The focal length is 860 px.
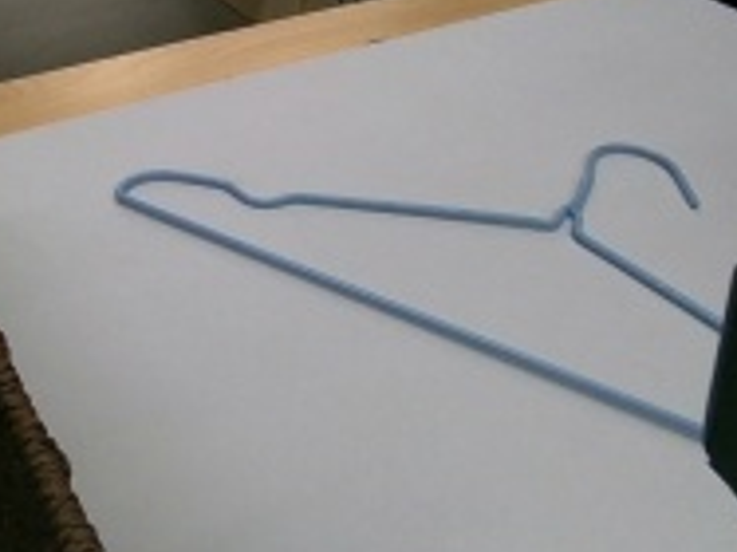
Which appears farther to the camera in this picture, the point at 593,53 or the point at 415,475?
the point at 593,53

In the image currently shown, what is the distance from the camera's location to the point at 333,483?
0.995 ft

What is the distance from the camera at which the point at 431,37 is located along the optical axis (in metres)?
0.590

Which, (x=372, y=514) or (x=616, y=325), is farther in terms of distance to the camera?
(x=616, y=325)

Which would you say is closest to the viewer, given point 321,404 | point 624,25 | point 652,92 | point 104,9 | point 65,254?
point 321,404

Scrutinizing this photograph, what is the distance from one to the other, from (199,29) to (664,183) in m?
1.572

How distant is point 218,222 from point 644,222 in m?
0.213

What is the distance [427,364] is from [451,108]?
0.706 feet

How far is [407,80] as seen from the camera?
540 mm

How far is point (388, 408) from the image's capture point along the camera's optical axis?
33.4 cm

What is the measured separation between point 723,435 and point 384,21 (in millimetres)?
582

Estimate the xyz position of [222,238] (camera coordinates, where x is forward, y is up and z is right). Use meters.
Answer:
(0.394, 0.018, -0.069)

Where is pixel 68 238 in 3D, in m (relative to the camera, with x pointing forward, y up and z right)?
(0.382, 0.017, -0.139)

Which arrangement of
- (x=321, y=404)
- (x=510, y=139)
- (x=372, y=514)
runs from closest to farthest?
(x=372, y=514)
(x=321, y=404)
(x=510, y=139)

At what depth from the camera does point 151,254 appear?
1.253 ft

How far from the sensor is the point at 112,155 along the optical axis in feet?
1.436

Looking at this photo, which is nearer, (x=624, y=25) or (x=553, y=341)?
(x=553, y=341)

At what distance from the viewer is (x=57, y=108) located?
49.9cm

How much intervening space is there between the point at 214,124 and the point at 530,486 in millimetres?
265

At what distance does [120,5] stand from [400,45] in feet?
5.064

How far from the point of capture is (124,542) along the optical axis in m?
0.272

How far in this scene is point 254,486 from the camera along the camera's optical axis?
296mm

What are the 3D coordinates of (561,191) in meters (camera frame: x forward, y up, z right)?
(0.465, 0.044, 0.098)
